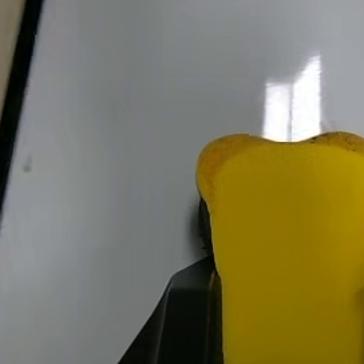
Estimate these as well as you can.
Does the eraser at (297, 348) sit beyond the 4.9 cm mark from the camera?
Yes.
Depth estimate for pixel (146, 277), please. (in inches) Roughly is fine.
5
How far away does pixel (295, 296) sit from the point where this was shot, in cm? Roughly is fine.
8
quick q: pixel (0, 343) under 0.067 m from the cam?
No.
